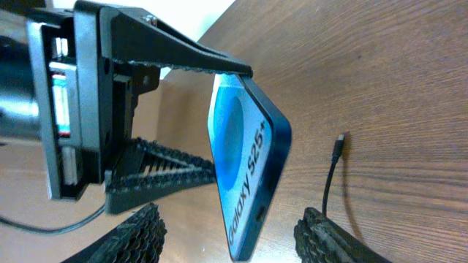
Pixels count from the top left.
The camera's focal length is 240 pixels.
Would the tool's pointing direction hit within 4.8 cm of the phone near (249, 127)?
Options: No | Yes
Yes
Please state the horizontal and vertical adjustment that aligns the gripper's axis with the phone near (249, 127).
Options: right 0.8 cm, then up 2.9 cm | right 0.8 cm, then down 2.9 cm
right 0.8 cm, then up 2.9 cm
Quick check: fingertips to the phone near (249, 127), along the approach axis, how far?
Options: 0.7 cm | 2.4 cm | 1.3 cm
2.4 cm
